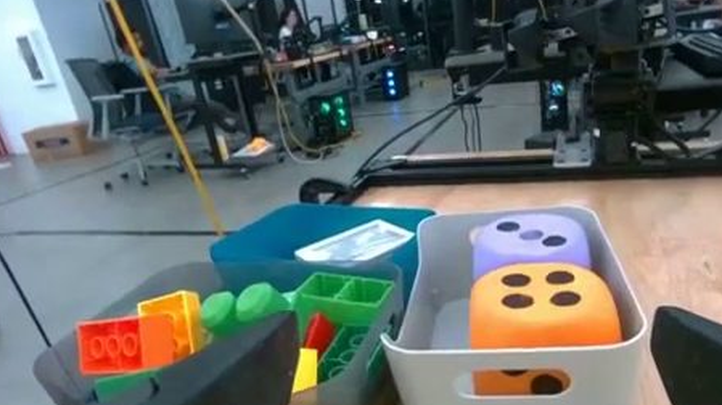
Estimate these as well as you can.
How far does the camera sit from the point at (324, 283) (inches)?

14.4 in

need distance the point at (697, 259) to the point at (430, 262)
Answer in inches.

9.9 in

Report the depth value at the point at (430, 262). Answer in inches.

16.9 in

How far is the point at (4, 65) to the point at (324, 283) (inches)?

272.8 in

